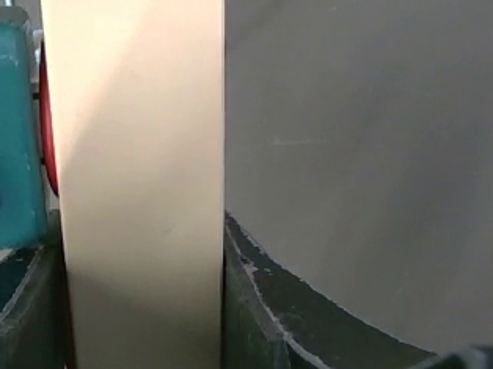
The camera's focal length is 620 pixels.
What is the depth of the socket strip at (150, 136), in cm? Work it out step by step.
Physical span ≈ 2.7 cm
Opposite edges: (57, 136), (222, 136)
Span in pixels = 222 - 57 = 165 px
Distance from the camera = focal length · physical span / span in pixels = 620 · 2.7 / 165 = 10.1 cm
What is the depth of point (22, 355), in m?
0.083
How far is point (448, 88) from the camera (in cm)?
24.2
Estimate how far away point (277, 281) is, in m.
0.102
